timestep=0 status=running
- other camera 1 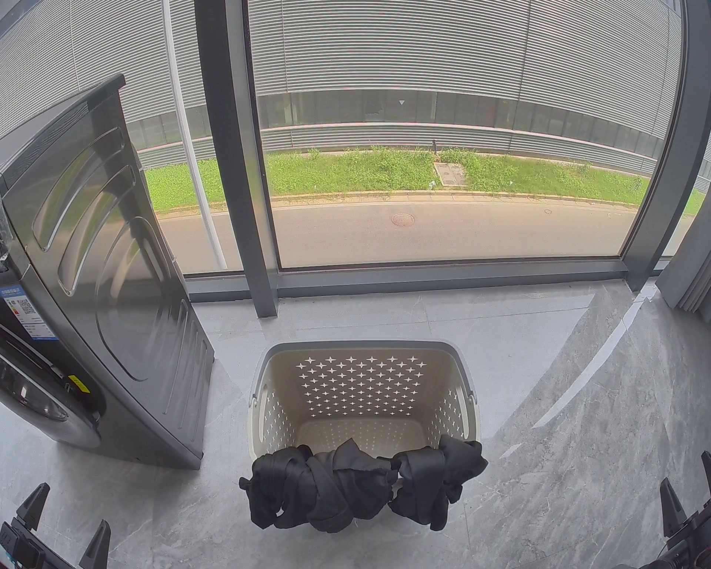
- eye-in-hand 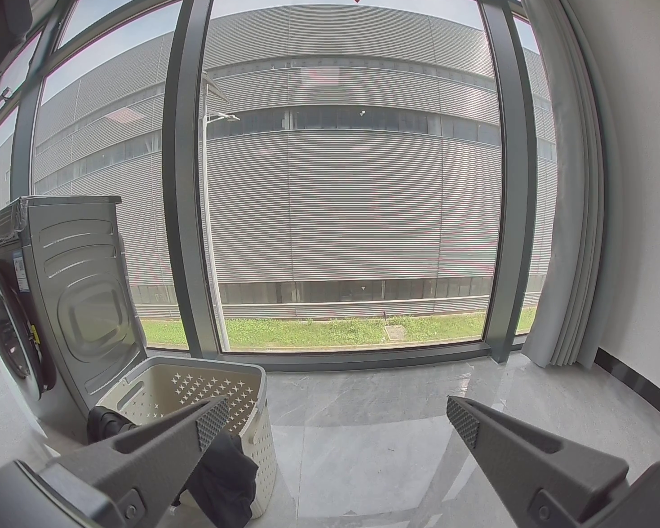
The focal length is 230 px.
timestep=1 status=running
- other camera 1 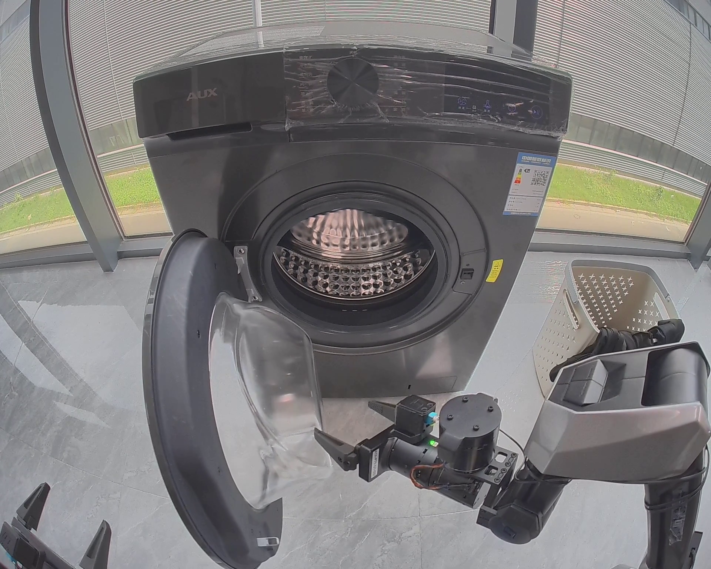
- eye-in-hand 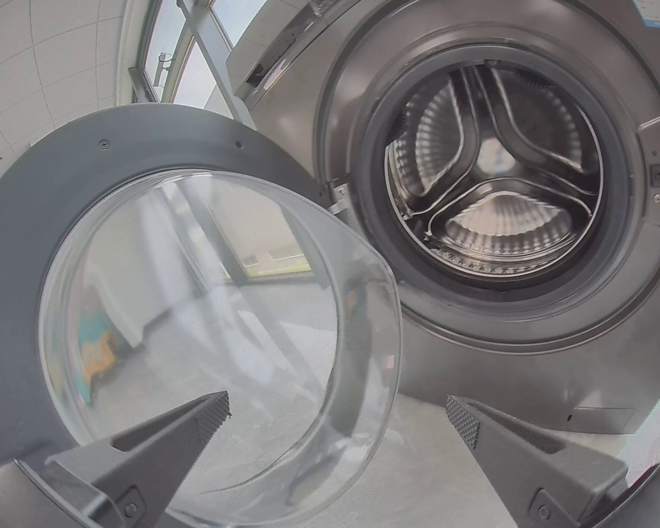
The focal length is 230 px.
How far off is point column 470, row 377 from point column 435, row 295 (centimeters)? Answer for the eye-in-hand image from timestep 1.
About 18.4 centimetres.
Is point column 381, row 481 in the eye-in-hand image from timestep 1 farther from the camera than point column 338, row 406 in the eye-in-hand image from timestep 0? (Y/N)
N.
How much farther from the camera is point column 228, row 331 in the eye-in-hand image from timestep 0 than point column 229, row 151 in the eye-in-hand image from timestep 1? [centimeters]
86.2 centimetres.
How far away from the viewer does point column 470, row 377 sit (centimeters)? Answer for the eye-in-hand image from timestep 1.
About 34.7 centimetres.
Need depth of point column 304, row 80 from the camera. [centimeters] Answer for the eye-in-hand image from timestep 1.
About 26.2 centimetres.
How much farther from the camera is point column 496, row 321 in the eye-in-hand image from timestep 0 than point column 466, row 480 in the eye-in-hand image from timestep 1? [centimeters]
73.5 centimetres.
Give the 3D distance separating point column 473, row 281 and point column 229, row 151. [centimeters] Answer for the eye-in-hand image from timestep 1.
About 36.3 centimetres.
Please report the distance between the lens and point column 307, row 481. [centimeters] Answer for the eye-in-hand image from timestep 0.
About 49.9 centimetres.
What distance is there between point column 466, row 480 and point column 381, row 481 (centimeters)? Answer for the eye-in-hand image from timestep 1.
About 17.4 centimetres.
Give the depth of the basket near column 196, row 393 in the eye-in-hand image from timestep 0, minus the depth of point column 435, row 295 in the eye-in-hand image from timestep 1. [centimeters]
22.9 centimetres.
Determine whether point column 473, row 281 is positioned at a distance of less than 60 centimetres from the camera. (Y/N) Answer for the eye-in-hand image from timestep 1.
Y.
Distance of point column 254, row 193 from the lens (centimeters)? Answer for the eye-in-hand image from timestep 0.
About 93.9 centimetres.
